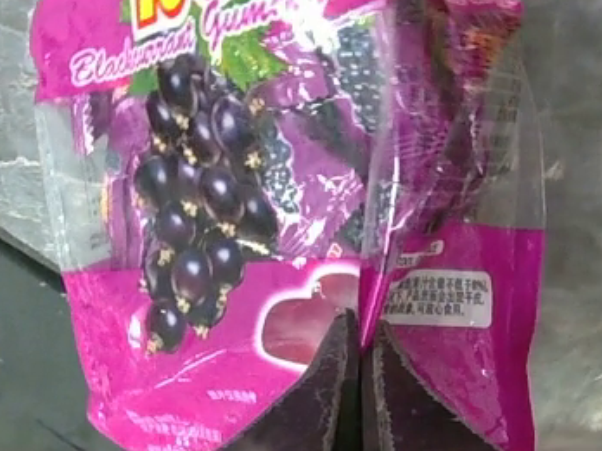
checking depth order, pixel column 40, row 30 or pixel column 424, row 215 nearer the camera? Pretty sure it's pixel column 424, row 215.
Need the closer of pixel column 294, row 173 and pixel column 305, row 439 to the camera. Pixel column 305, row 439.
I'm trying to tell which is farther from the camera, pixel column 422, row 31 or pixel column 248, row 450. Pixel column 422, row 31 sits farther back.
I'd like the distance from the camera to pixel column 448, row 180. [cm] The depth is 13.8 cm.
